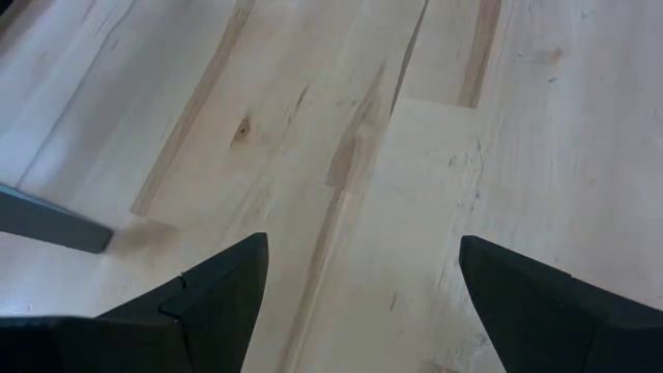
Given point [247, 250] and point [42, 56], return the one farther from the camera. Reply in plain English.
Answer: Comparing how far point [247, 250] and point [42, 56] are from the camera, the farther is point [42, 56].
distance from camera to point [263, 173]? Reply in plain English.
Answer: The estimated depth of point [263, 173] from the camera is 18.7 centimeters.
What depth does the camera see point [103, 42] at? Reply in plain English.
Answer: Relative to the camera, point [103, 42] sits at a depth of 25.3 centimeters.
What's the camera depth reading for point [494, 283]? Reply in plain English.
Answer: Point [494, 283] appears at a camera distance of 8.7 centimeters.
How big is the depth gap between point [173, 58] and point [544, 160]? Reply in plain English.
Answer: The extra depth of point [173, 58] over point [544, 160] is 7.0 centimeters.
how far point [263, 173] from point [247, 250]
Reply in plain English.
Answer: The estimated distance from point [247, 250] to point [263, 173] is 10.0 centimeters.
